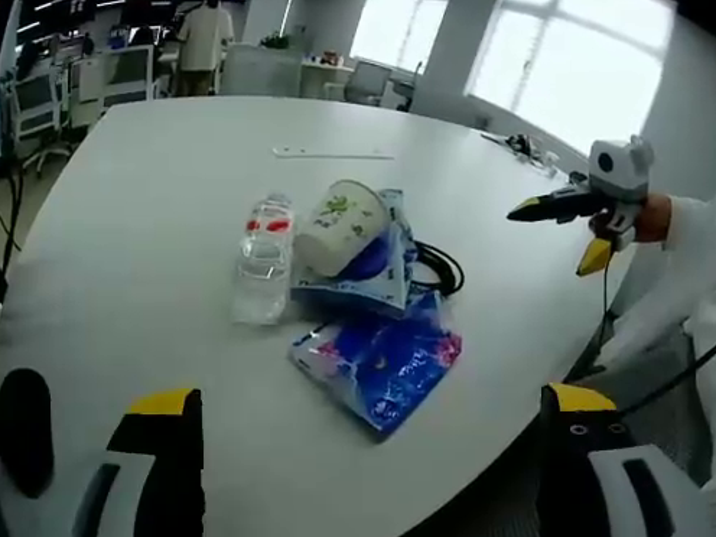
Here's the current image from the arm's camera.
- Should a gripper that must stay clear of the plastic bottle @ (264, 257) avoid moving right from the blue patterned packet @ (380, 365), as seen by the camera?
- No.
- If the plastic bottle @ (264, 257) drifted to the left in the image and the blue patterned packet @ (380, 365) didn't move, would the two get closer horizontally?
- No.
